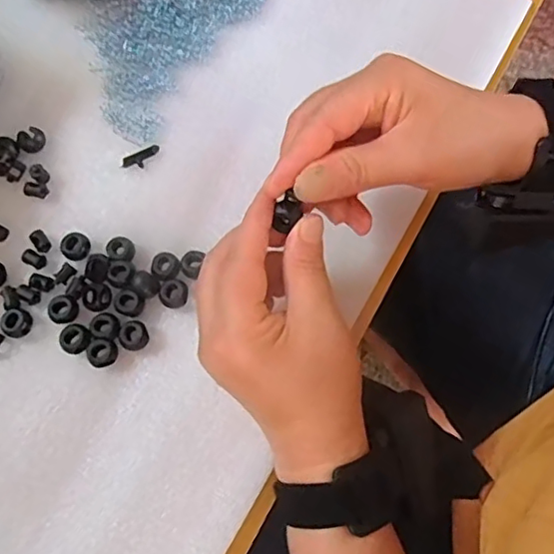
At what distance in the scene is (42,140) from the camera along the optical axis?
1.311 ft

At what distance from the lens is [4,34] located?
0.431 meters

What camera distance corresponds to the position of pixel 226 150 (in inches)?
15.84

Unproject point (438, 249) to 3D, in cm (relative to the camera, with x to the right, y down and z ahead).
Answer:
(12.4, -2.1, 45.9)

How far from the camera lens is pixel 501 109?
30.9 centimetres

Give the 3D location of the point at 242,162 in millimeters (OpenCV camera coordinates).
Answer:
(-24, -77, 401)

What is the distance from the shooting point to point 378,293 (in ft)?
1.212

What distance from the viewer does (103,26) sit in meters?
0.425

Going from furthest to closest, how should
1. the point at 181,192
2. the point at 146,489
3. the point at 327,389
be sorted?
the point at 181,192, the point at 146,489, the point at 327,389

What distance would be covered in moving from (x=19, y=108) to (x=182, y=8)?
13.4 centimetres

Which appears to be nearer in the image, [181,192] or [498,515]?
[498,515]

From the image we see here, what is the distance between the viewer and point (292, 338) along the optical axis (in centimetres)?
29.0

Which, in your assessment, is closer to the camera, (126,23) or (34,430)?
(34,430)

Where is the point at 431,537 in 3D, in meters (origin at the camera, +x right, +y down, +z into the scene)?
(0.088, 0.148, 0.340)

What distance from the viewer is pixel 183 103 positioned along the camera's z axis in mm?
411

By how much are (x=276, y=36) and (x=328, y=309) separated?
23.1cm

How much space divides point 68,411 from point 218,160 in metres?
0.185

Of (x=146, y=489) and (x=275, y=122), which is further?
(x=275, y=122)

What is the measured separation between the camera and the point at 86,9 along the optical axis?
0.432m

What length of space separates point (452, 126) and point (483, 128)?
1.6 cm

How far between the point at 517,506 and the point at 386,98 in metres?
0.224

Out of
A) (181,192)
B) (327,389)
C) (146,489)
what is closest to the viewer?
(327,389)

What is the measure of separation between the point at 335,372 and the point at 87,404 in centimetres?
15.7
